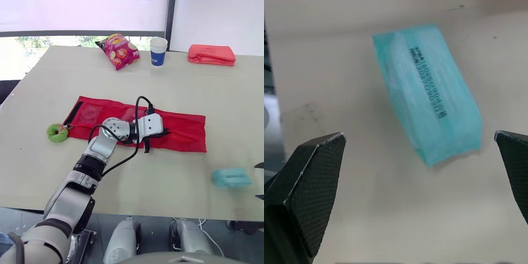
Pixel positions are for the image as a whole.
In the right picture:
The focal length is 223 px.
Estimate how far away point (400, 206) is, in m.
0.133
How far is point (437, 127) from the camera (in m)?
0.126
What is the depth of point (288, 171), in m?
0.064
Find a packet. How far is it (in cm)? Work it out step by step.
Location: (433, 94)
Endpoints: (402, 29), (456, 155)
Size in the image = √((456 − 402)² + (155 − 29)²) = 137 px
True size ≈ 8.8 cm
Depth = focal length × true size ÷ size in the image = 223 × 8.8 ÷ 137 = 14.3 cm
